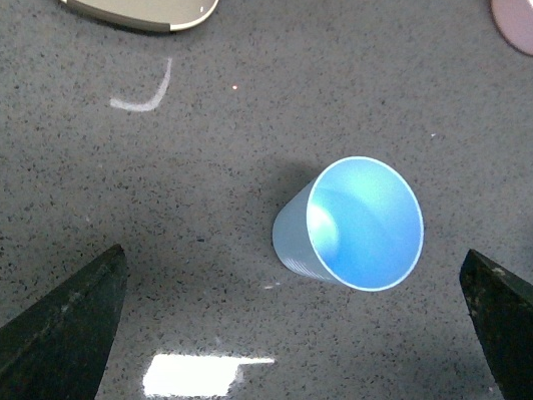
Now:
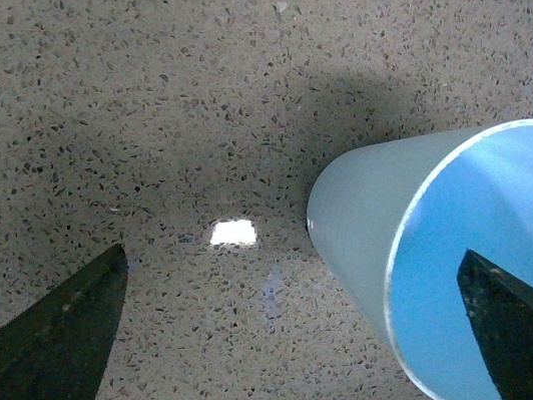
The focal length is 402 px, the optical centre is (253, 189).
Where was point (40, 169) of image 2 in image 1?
[127, 187]
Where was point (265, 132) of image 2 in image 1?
[251, 185]
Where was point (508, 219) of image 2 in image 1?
[378, 228]
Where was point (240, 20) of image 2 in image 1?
[241, 128]
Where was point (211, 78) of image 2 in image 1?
[224, 154]
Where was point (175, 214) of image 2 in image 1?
[196, 223]
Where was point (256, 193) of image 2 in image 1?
[244, 219]
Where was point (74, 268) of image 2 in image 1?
[134, 246]
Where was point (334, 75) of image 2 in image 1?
[289, 161]
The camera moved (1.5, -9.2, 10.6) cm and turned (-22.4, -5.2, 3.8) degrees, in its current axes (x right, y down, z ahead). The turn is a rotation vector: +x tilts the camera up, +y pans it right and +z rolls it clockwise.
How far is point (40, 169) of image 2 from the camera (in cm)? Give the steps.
Same point in image 1: (127, 187)
Lens distortion: small
With the camera's turn undone = (127, 187) rotated by (22.4, 5.2, -3.8) degrees = (153, 31)
Disparity in y = 31 - 169 = -138 px
Pixels from centre = 31 - 189 = -158 px
Depth = (focal length · move down - pixels from centre · move ahead) / disparity = (402 · (-9.2) - (-158) · 10.6) / (-138) = (-3698.4 - (-1674.8)) / (-138) = -2023.6 / (-138) = 14.7 cm
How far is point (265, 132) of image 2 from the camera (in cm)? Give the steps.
Same point in image 1: (251, 185)
Lens distortion: small
With the camera's turn undone = (251, 185) rotated by (22.4, 5.2, -3.8) degrees = (284, 17)
Disparity in y = 17 - 132 = -115 px
Pixels from centre = 17 - 189 = -172 px
Depth = (focal length · move down - pixels from centre · move ahead) / disparity = (402 · (-9.2) - (-172) · 10.6) / (-115) = (-3698.4 - (-1823.2)) / (-115) = -1875.2 / (-115) = 16.3 cm
